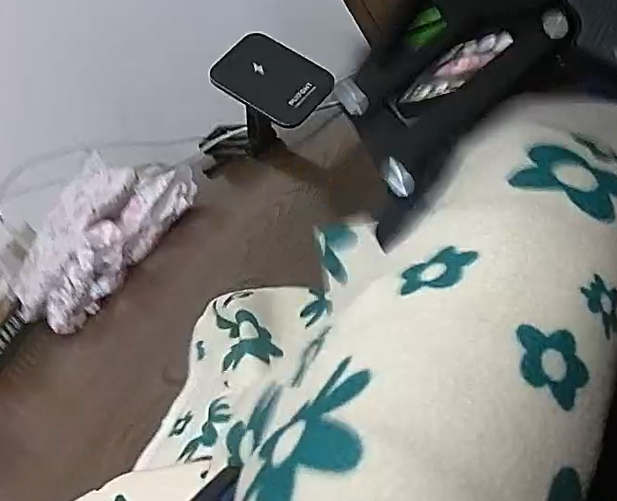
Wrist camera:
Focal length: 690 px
Distance from camera to the surface at [285, 237]: does it exceed 8 inches?
a. Yes b. No
a.
Distance from camera to the surface at [104, 126]: does it exceed 97 inches?
a. No b. Yes
a.
Distance from camera to the surface at [93, 258]: does it exceed 60 inches?
a. No b. Yes
a.
